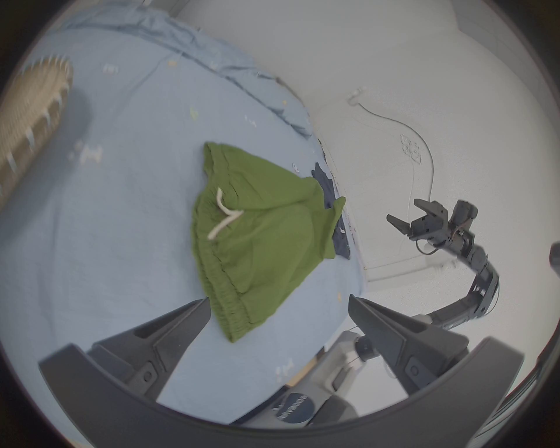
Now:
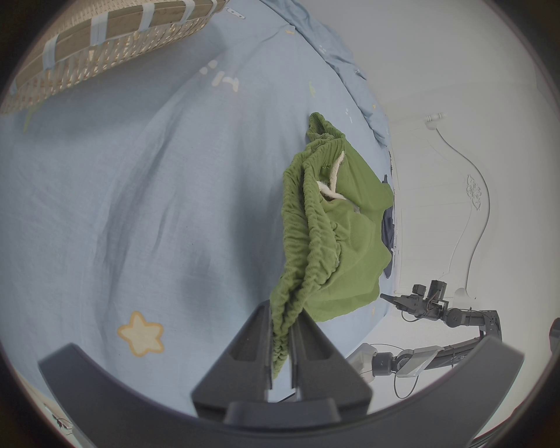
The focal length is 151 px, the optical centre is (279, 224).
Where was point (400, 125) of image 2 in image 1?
[324, 111]
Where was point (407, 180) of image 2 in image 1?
[343, 160]
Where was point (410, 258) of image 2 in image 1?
[367, 231]
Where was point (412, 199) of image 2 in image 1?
[352, 176]
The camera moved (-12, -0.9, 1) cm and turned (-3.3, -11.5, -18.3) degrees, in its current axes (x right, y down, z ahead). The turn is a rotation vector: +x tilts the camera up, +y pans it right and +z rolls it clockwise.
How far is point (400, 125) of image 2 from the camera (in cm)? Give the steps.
Same point in image 1: (324, 111)
Lens distortion: too large to triangulate
Depth by eye ≈ 92.9 cm
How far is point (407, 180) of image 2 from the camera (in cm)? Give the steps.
Same point in image 1: (343, 160)
Lens distortion: too large to triangulate
Depth by eye ≈ 82.6 cm
